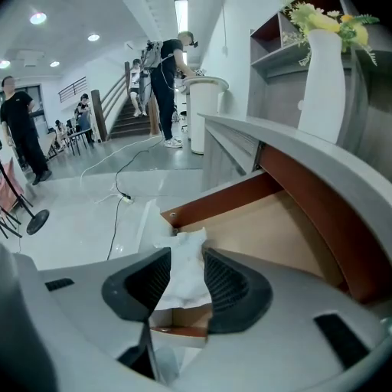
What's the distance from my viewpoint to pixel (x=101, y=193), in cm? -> about 104.8 cm
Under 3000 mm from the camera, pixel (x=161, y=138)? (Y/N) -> Y
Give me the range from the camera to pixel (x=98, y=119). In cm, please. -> about 189.3 cm
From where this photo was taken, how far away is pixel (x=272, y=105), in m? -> about 0.507 m
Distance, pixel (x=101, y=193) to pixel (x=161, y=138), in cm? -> about 143.3 cm
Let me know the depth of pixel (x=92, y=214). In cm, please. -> about 87.6 cm
